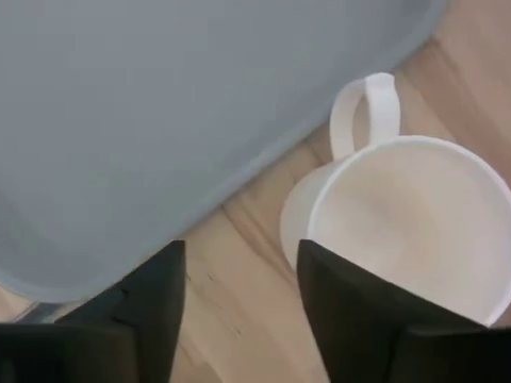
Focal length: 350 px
axial distance tip to the white mug located at [410, 228] (cm):
10.9
required lateral move for the white mug located at [410, 228]:
right
